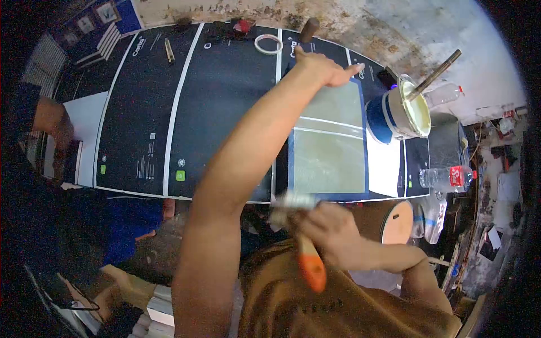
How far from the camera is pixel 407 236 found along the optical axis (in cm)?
89.5

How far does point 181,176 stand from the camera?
0.394 metres

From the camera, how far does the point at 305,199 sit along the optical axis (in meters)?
0.325

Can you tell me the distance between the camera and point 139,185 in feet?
1.217

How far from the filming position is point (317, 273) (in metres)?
0.198

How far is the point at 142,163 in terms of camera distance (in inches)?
14.85

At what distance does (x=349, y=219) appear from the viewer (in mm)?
213
